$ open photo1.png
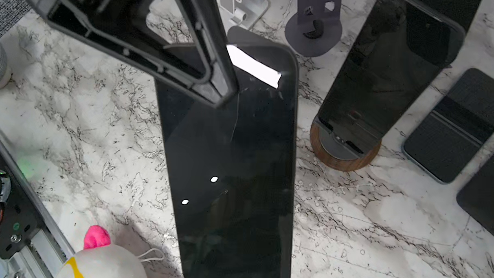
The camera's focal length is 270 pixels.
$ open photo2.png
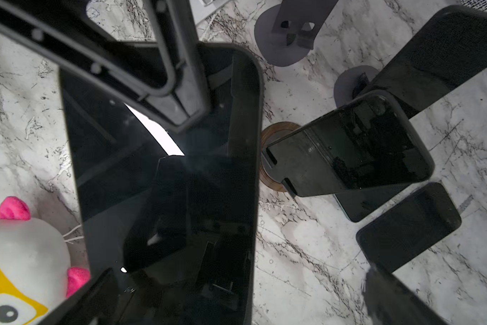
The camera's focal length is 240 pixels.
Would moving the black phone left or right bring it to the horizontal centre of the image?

Left.

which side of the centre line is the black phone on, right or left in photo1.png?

Right.

